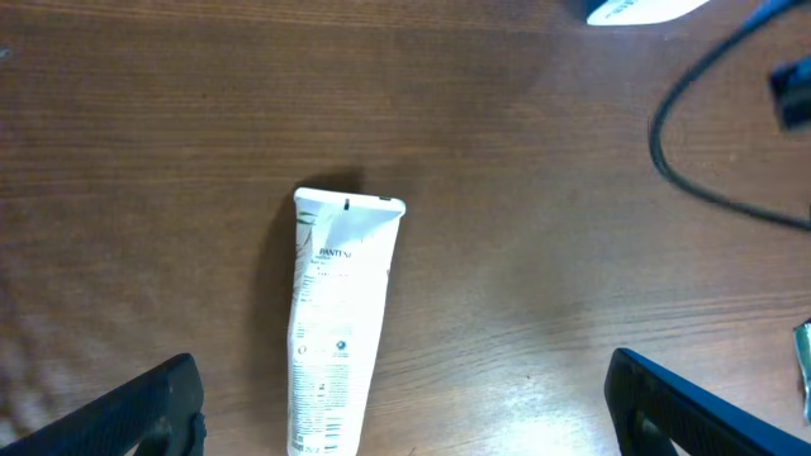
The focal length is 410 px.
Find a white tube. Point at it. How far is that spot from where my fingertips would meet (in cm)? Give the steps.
Where the fingertips would meet: pixel (401, 374), depth ~ 9.5 cm
White tube: pixel (347, 222), depth ~ 26.9 cm
Forward = object depth - fingertip depth = 26.9 - 9.5 = 17.4 cm
Right of the fingertips ~ -3.7 cm
Down from the fingertips ~ -3.8 cm
Straight-line distance = sqrt(forward**2 + right**2 + down**2) = sqrt(17.4**2 + (-3.7)**2 + (-3.8)**2) = 18.2 cm
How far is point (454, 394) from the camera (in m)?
0.34
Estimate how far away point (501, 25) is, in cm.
30.0
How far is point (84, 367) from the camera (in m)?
0.27
